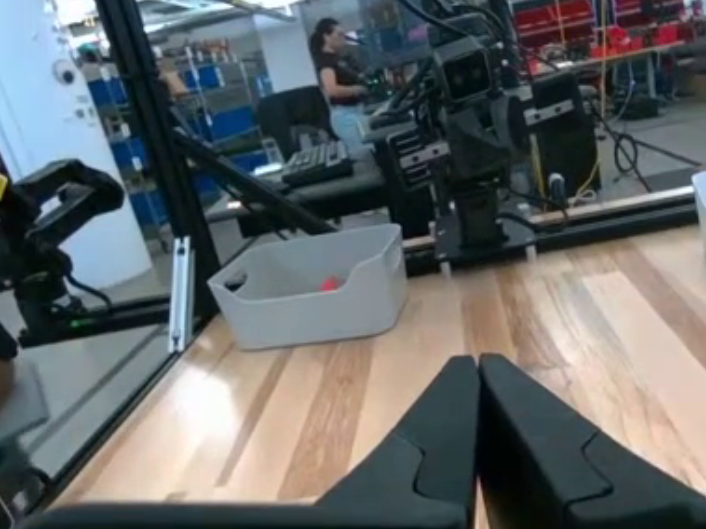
What's the range from the camera to the surface at column 321, row 248? Measure in cm.
Answer:
about 74.8 cm
How far apart are the surface at column 321, row 248 and the surface at column 583, row 455 in real space, point to point? Measure in cm.
Answer:
about 68.7 cm
I'd like the distance from the camera to the surface at column 176, row 406. Measure in cm.
Answer:
about 57.8 cm
Looking at this photo, what's the depth of the surface at column 583, row 455? Measure in cm.
Answer:
about 6.5 cm
